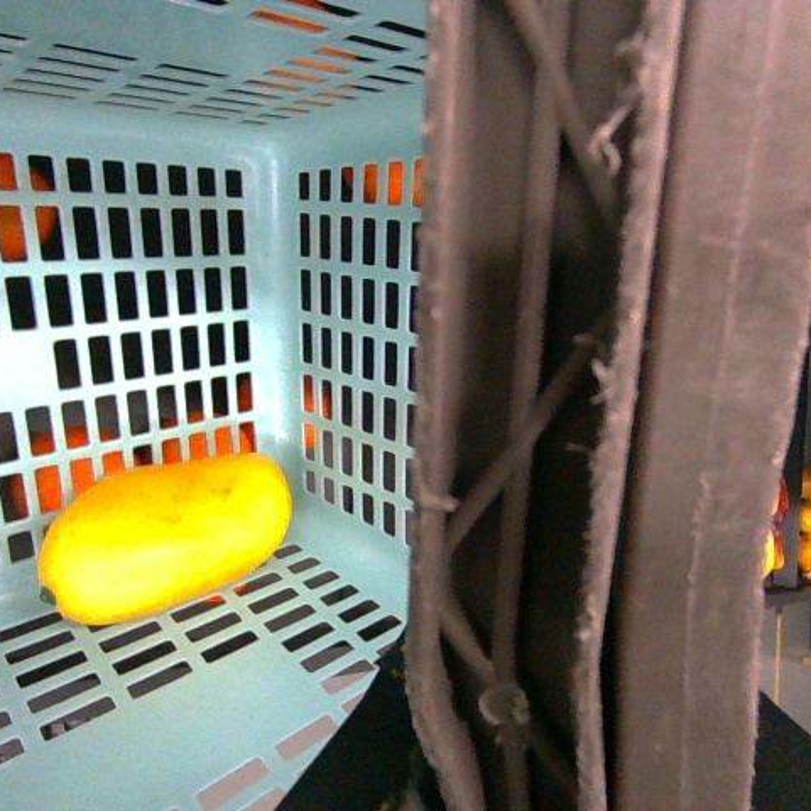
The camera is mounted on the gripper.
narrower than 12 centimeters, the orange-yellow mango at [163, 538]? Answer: yep
